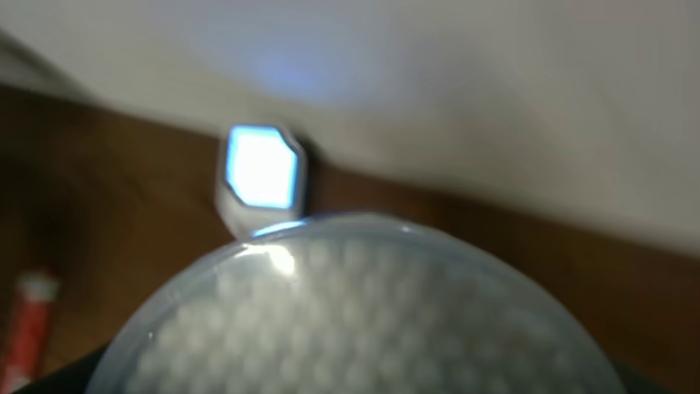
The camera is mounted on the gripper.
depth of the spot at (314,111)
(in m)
0.469 m, roughly.
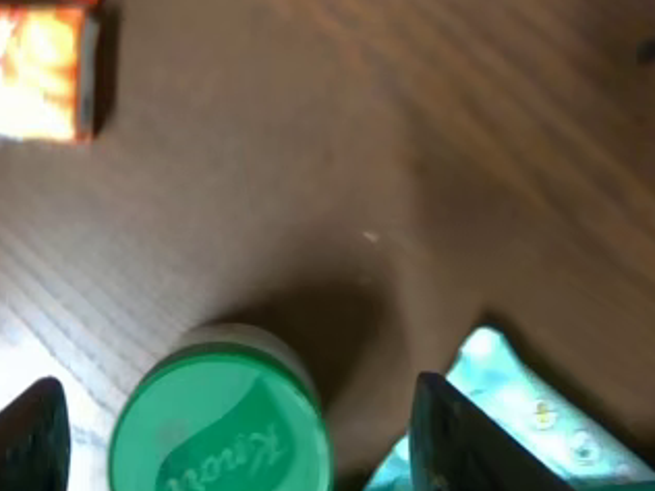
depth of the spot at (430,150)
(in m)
0.290 m, roughly.
